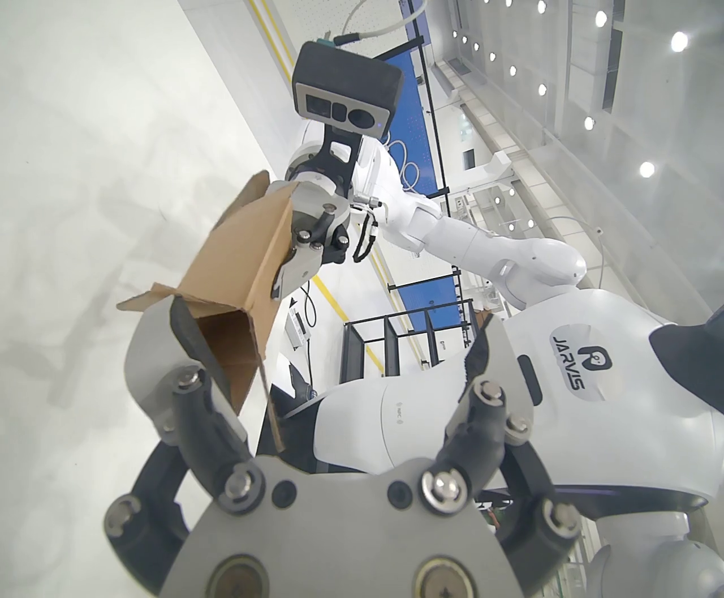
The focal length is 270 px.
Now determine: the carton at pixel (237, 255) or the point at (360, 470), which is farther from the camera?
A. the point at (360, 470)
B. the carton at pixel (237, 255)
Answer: A
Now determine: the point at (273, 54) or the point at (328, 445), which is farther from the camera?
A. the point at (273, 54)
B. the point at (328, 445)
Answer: A
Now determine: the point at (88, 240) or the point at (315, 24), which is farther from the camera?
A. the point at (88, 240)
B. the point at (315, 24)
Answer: B
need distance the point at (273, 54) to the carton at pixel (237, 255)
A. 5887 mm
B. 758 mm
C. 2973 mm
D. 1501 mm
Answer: C
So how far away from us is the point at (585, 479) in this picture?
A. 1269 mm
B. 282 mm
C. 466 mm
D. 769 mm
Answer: B
